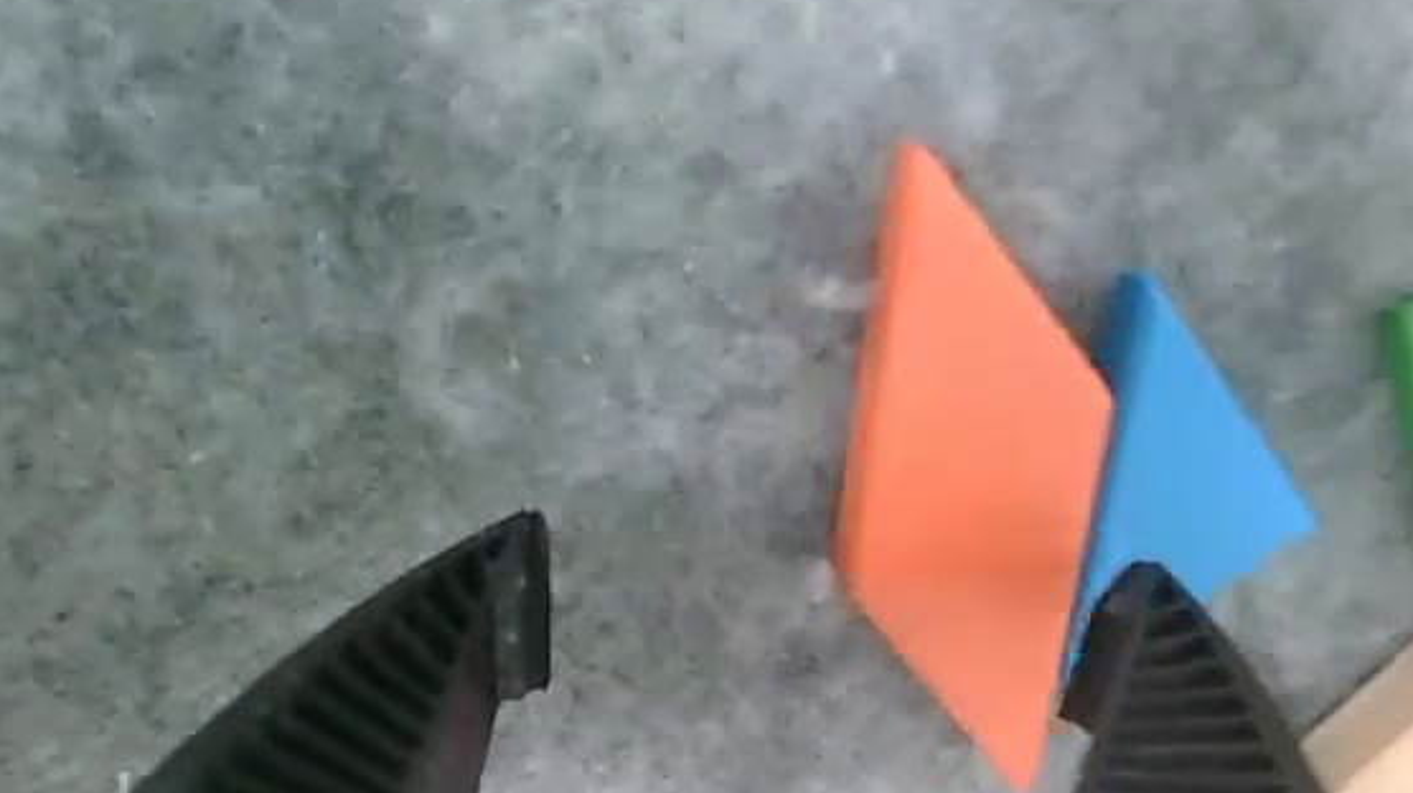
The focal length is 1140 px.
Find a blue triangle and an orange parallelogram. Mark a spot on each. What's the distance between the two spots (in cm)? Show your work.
Blue triangle: pixel (1198, 496), depth ≈ 12.9 cm
Orange parallelogram: pixel (984, 413), depth ≈ 12.2 cm
Difference across the image ≈ 2.8 cm
Depth difference = 12.9 − 12.2 = 0.7 cm
Distance = √(difference across the image² + depth difference²) = √(2.8² + 0.7²) = 2.9 cm
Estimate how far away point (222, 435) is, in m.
0.13
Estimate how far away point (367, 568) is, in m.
0.13
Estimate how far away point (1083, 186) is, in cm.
12.5
